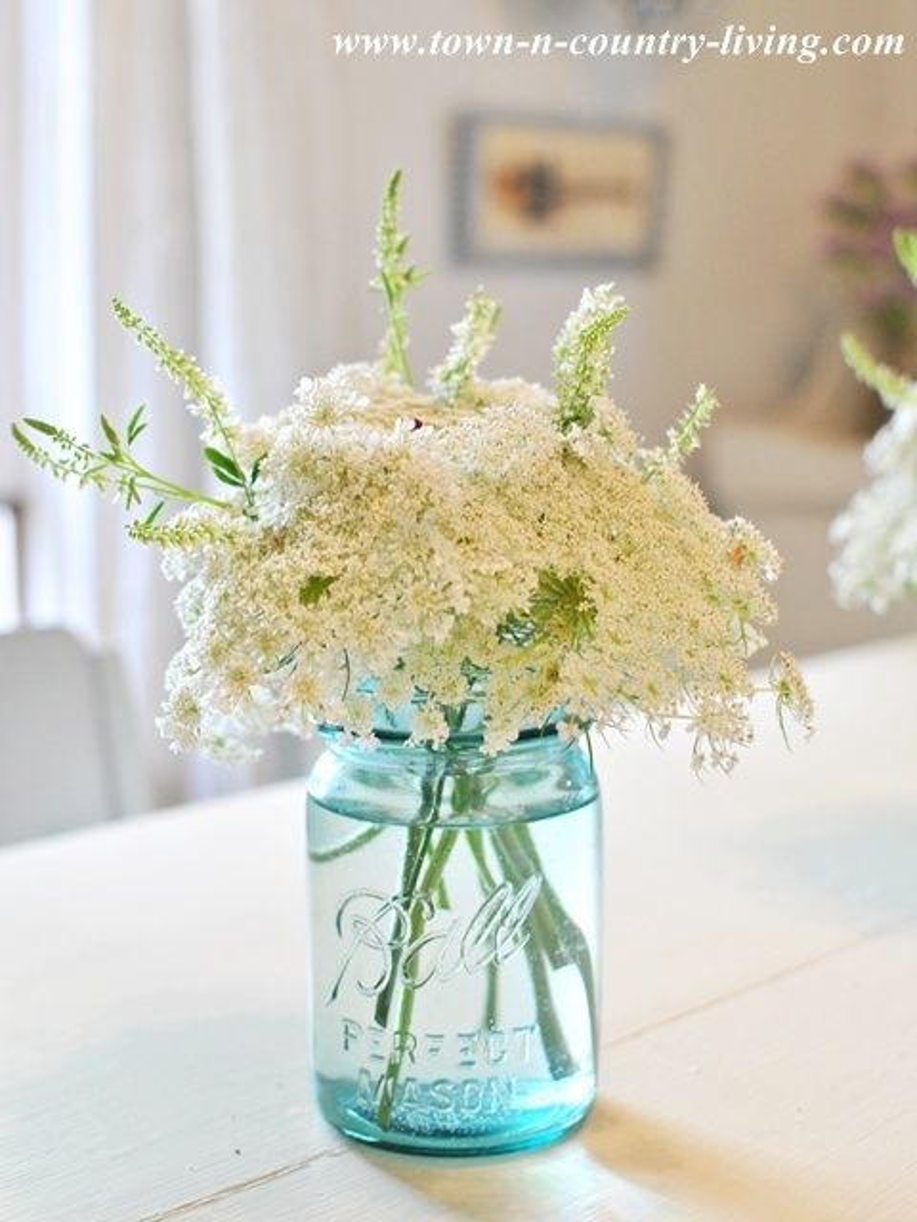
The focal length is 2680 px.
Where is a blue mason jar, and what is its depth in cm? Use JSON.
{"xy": [453, 940], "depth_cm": 86.8}
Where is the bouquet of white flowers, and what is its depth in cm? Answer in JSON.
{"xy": [451, 678], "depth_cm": 82.2}
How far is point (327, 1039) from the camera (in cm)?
90.1
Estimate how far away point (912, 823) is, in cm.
128.5
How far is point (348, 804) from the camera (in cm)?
88.1
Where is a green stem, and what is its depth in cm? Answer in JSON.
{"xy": [407, 984], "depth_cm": 87.6}
